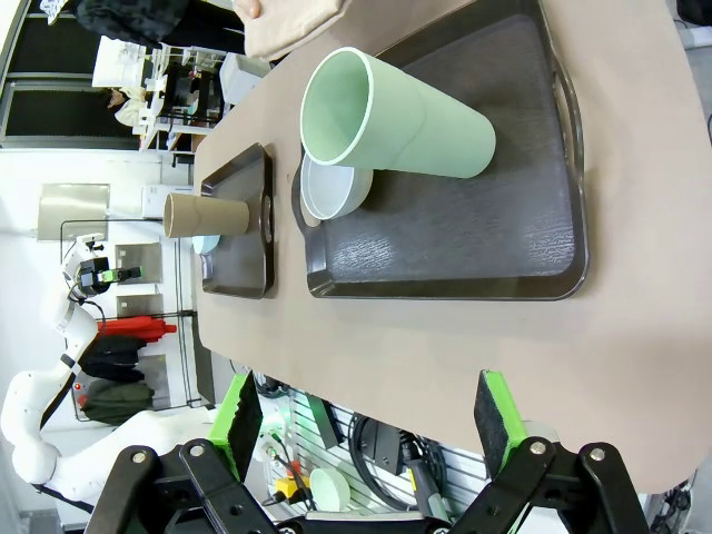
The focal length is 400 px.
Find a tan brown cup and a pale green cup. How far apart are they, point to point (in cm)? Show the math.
Tan brown cup: pixel (206, 217), depth ≈ 71.0 cm
Pale green cup: pixel (401, 111), depth ≈ 25.3 cm
Gap across the image ≈ 31.0 cm
Depth gap = 71.0 − 25.3 = 45.7 cm
Total distance = √(gap across the image² + depth gap²) = √(31.0² + 45.7²) = 55.2 cm
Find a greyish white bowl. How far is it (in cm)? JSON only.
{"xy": [332, 193], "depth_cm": 50.8}
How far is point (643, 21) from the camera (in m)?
0.22
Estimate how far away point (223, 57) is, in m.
3.19
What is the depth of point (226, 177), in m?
0.87
